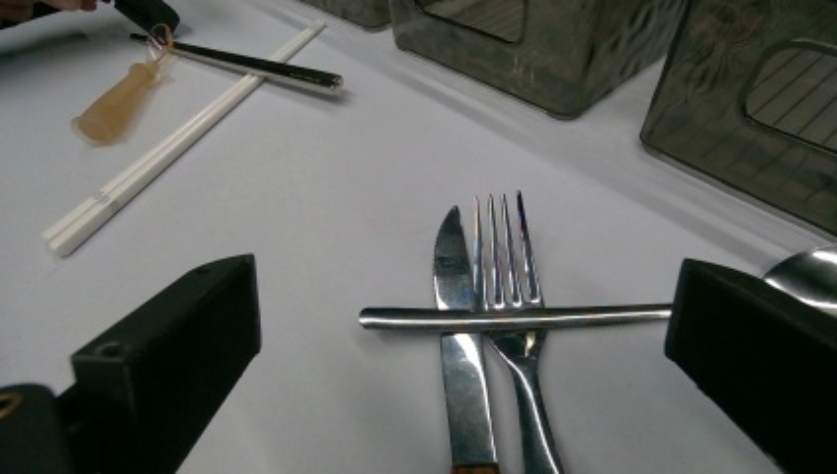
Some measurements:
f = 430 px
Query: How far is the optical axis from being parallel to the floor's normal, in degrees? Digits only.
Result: 41
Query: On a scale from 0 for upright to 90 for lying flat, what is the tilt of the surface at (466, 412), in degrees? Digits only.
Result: 86
